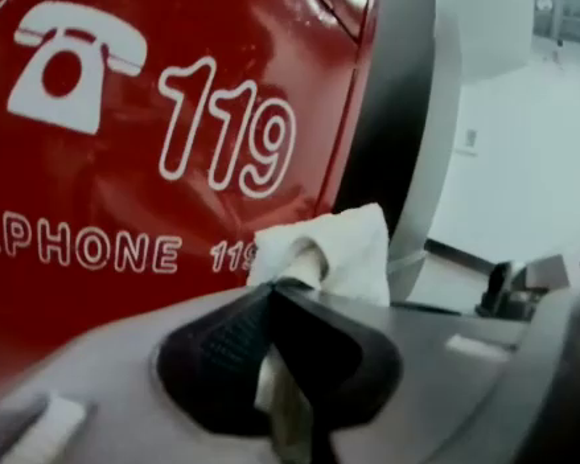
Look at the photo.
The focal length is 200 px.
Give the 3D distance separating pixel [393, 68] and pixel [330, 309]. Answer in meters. 0.410 m
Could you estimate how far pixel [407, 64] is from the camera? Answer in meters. 0.252 m
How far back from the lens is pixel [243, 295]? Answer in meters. 0.104 m
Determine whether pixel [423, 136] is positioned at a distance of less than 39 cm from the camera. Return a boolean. true
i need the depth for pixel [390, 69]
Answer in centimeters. 27.2 cm
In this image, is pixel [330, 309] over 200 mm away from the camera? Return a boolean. false
